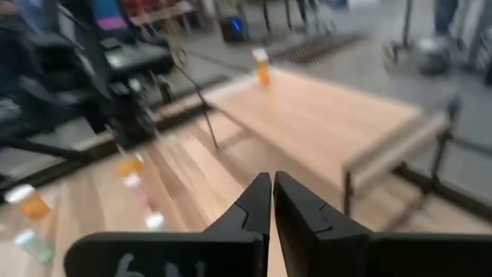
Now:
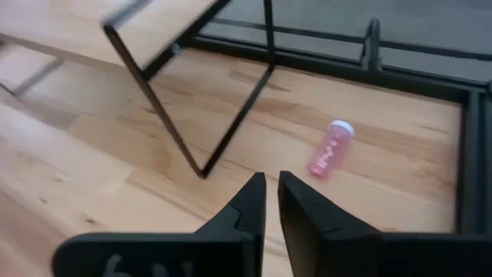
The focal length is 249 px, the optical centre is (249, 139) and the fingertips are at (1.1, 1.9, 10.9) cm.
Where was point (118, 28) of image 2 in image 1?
[353, 173]
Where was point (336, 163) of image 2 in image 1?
out of view
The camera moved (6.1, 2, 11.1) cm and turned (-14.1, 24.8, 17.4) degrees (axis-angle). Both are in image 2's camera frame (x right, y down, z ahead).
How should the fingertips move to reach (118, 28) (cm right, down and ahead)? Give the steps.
Same point in image 1: (353, 173)
Lens distortion: small
Without the rotation = (353, 173) rotated by (14.1, -24.8, -17.4) degrees = (237, 97)
Parallax in x = 237 - 118 = 119 px
Pixels from centre = 237 - 249 = -12 px
Depth = (focal length × move right - pixels from centre × move ahead) / parallax = (249 × 6.1 - (-12) × 11.1) / 119 = (1518.9 - (-133.2)) / 119 = 1652.1 / 119 = 13.9 cm
Right of the camera = (x - centre x) × depth / focal length = (118 - 249) × 13.9 / 249 = -7.3 cm
Down from the camera = (y - centre y) × depth / focal length = (28 - 139) × 13.9 / 249 = -6.2 cm
Offset = (right, down, depth) - fingertips = (-7.3, -6.2, 13.9) - (1.1, 1.9, 10.9) = (-8.4, -8.1, 3.0) cm
If I closed now, would that point be between the fingertips? no
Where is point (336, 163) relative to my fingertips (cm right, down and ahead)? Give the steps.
Same point in image 1: out of view, so can't triangulate
Depth by eye ≈ 26.6 cm
Right of the camera = (x - centre x) × depth / focal length = (336 - 249) × 26.6 / 249 = 9.3 cm
Down from the camera = (y - centre y) × depth / focal length = (163 - 139) × 26.6 / 249 = 2.6 cm
Offset = (right, down, depth) - fingertips = (9.3, 2.6, 26.6) - (1.1, 1.9, 10.9) = (8.2, 0.7, 15.7) cm
If I closed now, would that point be between the fingertips? no
